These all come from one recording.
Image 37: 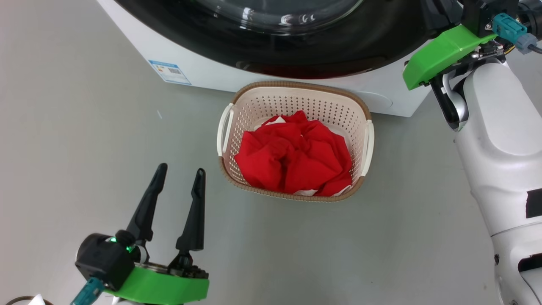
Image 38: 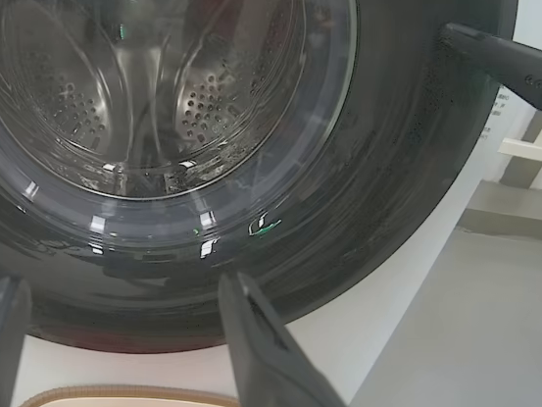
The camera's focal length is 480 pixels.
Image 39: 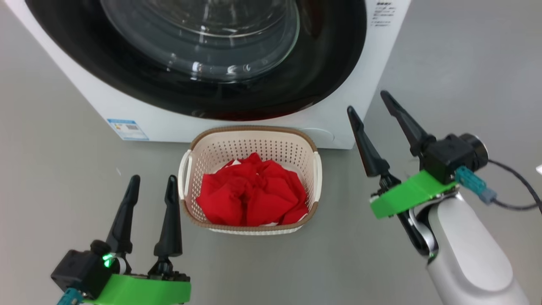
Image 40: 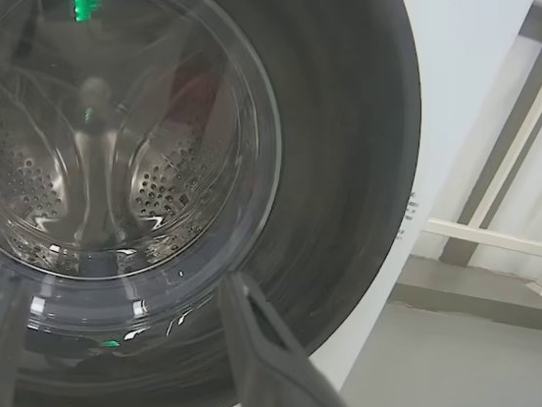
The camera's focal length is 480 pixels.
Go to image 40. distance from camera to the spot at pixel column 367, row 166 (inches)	15.1
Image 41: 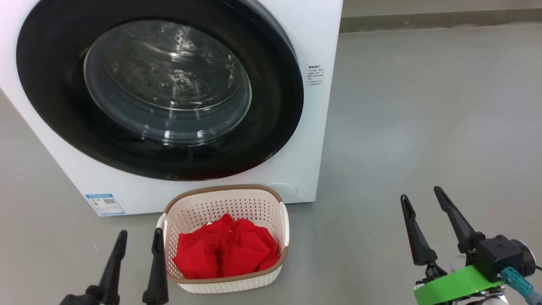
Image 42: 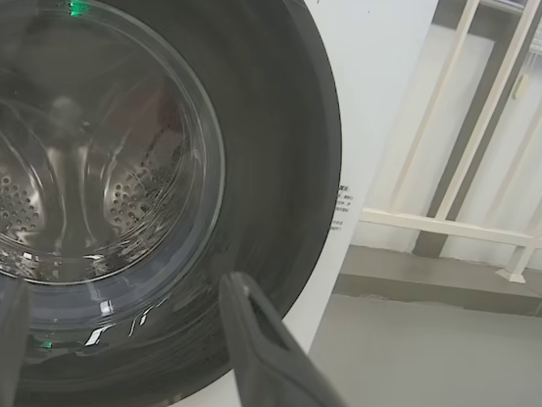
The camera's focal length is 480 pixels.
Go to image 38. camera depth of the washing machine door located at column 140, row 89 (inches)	14.5
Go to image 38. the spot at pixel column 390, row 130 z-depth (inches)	14.8
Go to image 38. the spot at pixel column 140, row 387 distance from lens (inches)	18.9
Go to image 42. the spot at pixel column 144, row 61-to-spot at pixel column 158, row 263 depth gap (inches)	3.5
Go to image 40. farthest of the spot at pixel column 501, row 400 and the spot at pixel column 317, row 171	spot at pixel column 501, row 400
